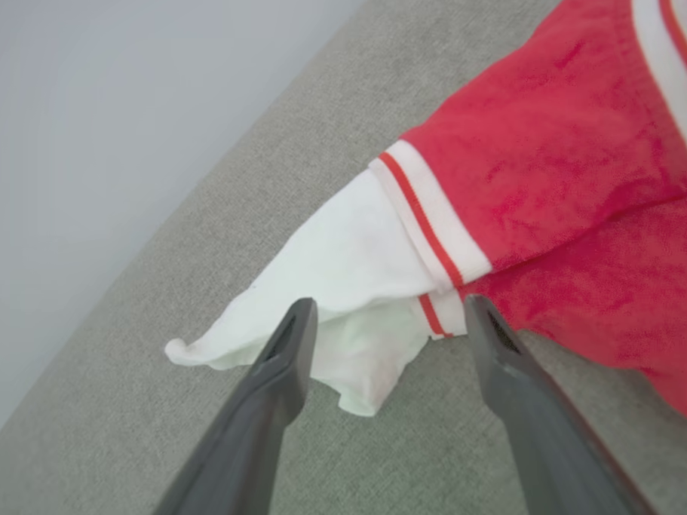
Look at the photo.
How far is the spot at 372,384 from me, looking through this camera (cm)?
12.8 centimetres.
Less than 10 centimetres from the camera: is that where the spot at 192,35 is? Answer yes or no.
No.
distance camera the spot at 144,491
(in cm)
19.6 centimetres.
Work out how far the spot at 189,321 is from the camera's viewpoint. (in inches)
8.7 inches.
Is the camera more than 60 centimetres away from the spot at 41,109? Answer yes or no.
No.
